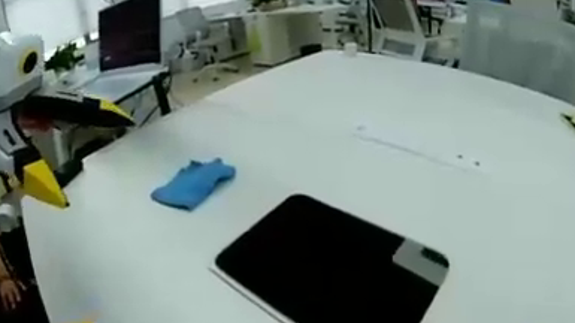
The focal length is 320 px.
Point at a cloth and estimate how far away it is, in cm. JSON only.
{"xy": [193, 183], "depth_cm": 47.8}
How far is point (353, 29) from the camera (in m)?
4.732
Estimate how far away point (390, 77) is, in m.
0.831
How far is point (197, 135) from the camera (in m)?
0.664
